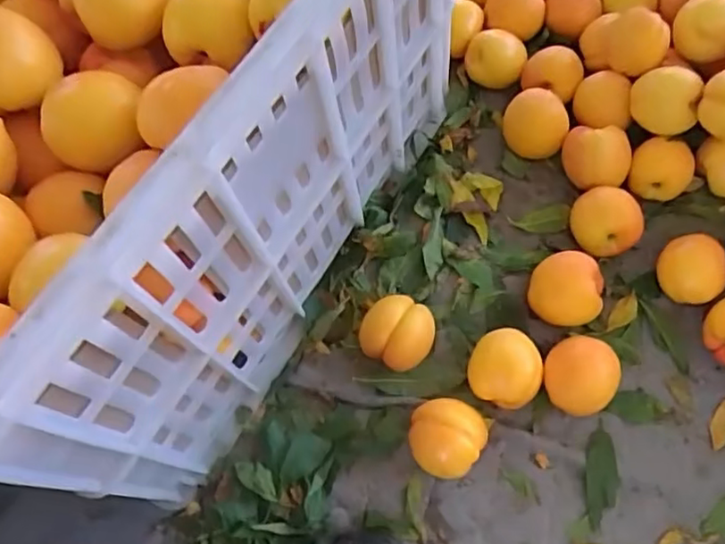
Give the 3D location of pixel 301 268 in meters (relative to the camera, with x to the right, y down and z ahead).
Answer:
(-0.051, -0.003, 0.557)

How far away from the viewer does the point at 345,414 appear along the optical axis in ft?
1.855

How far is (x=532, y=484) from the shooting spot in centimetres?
52.0

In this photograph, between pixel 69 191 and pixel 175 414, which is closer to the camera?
pixel 69 191

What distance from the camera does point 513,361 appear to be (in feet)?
1.699

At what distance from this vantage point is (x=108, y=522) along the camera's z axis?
55.4cm

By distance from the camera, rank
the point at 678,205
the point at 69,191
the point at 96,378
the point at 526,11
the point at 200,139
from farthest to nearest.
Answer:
the point at 526,11 > the point at 678,205 > the point at 69,191 > the point at 96,378 > the point at 200,139

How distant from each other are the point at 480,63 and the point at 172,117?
0.365 metres

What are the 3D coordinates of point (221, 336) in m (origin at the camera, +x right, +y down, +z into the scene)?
(-0.104, 0.048, 0.490)

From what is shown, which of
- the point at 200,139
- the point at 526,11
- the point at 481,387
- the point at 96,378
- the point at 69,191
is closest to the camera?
the point at 200,139

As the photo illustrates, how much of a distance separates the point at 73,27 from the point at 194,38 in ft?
0.317

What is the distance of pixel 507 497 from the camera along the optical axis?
0.519 m

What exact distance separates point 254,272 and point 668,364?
1.187 feet

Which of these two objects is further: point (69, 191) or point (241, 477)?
point (241, 477)

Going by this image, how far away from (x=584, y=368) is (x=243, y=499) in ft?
0.979

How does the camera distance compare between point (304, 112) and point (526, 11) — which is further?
point (526, 11)

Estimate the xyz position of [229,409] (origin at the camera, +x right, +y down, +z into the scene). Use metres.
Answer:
(-0.113, 0.119, 0.566)

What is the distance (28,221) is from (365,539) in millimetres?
324

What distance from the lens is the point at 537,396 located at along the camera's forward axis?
1.751 feet

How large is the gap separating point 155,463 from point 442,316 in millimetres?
266

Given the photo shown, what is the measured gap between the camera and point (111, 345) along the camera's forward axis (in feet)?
1.223

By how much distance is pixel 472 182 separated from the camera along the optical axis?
0.628m

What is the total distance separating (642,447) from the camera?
517mm
